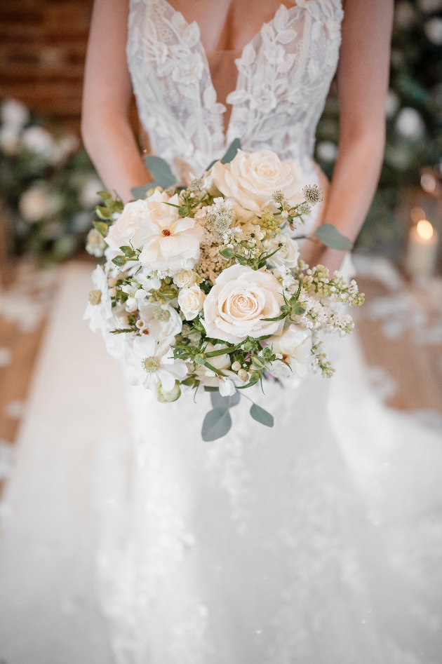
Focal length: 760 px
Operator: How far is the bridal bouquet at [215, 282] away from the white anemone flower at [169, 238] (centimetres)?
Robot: 6.3 centimetres
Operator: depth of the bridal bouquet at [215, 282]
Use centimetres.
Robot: 73.9 centimetres
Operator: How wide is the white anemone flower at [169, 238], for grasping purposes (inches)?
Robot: 2.7 inches
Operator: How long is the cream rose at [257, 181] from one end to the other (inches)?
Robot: 3.7 inches
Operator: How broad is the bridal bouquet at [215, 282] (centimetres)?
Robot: 28.1 centimetres
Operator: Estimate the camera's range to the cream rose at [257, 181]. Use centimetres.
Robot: 78.4 centimetres
